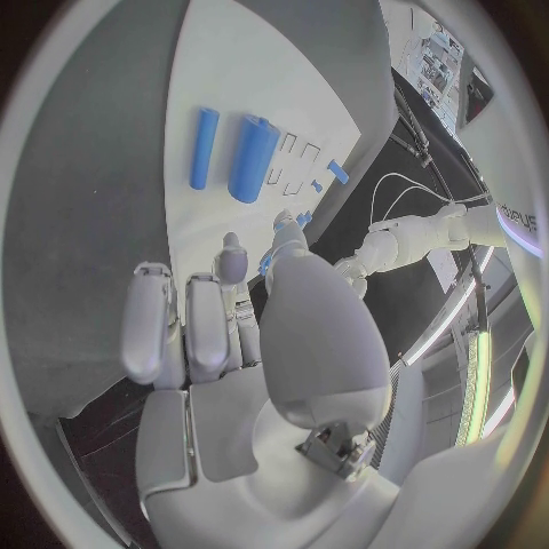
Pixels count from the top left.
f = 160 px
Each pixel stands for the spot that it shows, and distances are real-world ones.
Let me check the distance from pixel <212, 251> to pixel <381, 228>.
42.8 centimeters
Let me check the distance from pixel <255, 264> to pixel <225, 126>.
28.2 centimeters
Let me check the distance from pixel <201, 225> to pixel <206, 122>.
9.5 centimeters
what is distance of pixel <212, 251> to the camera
19.8 centimeters
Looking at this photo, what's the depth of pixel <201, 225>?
15.8 centimeters
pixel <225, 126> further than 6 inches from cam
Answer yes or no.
No
